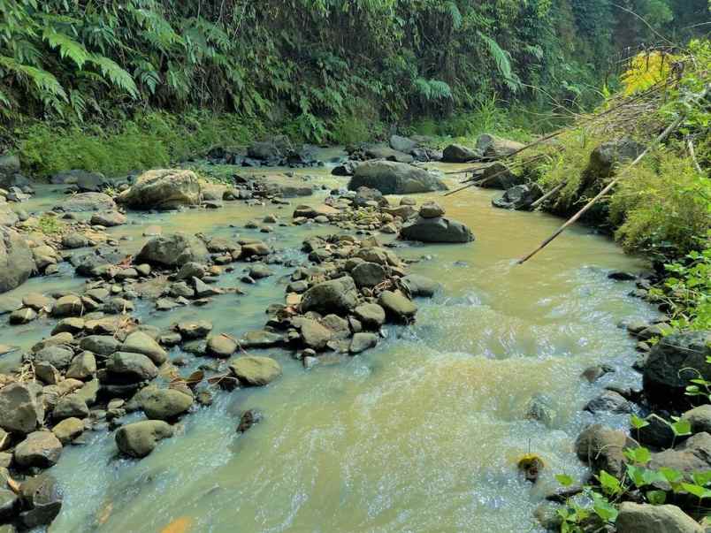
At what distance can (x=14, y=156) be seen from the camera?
7730 millimetres

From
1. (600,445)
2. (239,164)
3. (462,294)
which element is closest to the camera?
(600,445)

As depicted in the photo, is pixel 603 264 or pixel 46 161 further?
pixel 46 161

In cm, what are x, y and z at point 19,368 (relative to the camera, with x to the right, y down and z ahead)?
(-184, 56, 311)

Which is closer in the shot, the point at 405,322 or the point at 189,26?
the point at 405,322

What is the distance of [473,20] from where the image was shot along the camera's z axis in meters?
17.6

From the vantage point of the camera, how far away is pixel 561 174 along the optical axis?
277 inches

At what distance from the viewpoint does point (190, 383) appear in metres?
3.01

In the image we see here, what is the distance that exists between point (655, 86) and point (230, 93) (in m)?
9.06

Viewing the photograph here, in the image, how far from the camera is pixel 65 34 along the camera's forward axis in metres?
9.02

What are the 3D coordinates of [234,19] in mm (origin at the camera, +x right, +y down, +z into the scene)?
(-2597, -5309, 12250)

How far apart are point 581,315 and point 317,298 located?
183 cm

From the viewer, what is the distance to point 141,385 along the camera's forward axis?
296 cm

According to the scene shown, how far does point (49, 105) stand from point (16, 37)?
1.03 m

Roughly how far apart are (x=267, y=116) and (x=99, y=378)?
1078 cm

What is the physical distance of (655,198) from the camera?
5.21 metres

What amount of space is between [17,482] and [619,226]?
572 centimetres

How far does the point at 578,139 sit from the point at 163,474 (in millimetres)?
6727

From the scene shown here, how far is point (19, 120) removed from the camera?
8.45 m

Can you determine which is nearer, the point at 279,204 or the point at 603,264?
the point at 603,264

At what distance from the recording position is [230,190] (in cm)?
794

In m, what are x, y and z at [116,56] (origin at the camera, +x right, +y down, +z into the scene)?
(-4.26, -3.75, 10.15)

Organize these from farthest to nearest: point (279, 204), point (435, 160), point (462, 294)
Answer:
point (435, 160) > point (279, 204) > point (462, 294)
